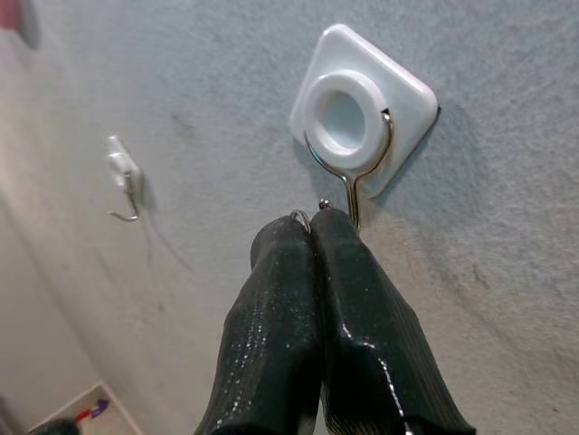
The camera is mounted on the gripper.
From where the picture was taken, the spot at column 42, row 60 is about 32.4 centimetres away.
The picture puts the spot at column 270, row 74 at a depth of 13.5 centimetres.
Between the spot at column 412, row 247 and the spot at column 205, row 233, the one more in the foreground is the spot at column 412, row 247.
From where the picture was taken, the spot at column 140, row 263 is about 35.4 centimetres away.
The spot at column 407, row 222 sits 11.9 centimetres from the camera.
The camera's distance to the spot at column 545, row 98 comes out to 7.9 centimetres.
